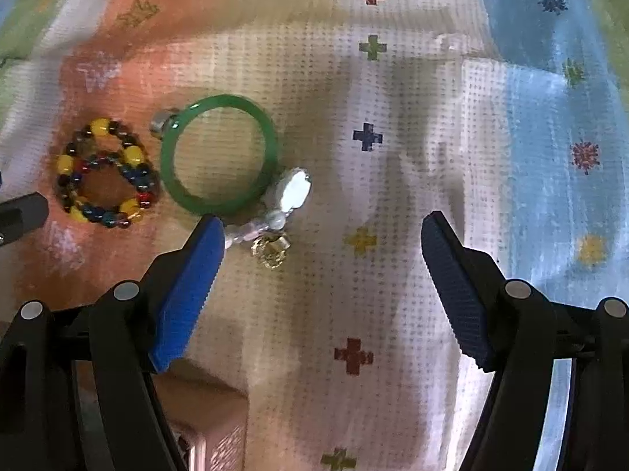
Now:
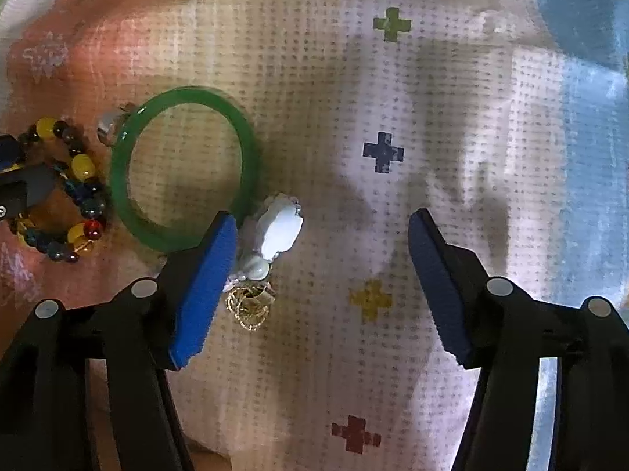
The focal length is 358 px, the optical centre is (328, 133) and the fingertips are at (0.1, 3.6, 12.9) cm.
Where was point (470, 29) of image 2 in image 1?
[431, 48]
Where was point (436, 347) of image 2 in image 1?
[412, 276]
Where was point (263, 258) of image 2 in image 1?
[281, 211]
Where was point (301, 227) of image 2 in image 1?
[309, 190]
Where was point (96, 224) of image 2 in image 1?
[148, 195]
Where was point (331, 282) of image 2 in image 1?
[331, 229]
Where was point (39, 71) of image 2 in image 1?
[93, 82]
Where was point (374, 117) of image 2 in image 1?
[361, 112]
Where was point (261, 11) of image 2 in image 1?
[277, 39]
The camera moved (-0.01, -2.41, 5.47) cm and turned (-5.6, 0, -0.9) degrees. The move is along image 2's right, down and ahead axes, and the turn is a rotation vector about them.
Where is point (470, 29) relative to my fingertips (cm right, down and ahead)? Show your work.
Match in image 1: (431, 48)
Lens distortion: too large to triangulate
Depth by eye ≈ 14.6 cm
Right of the camera ≈ 6.3 cm
Down from the camera ≈ -4.6 cm
From the fingertips = (right, down, depth) - fingertips = (6.3, -4.6, 14.6) - (0.1, 3.6, 12.9) = (6.2, -8.2, 1.7) cm
Is that point where the fingertips would close? no
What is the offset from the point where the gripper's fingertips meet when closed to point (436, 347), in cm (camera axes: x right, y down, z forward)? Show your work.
Match in image 1: (412, 276)
Lens distortion: too large to triangulate
Depth by eye ≈ 11.1 cm
Right of the camera ≈ 4.0 cm
Down from the camera ≈ 8.0 cm
From the fingertips = (right, down, depth) - fingertips = (4.0, 8.0, 11.1) - (0.1, 3.6, 12.9) = (3.9, 4.4, -1.8) cm
Is that point where the fingertips would close? no
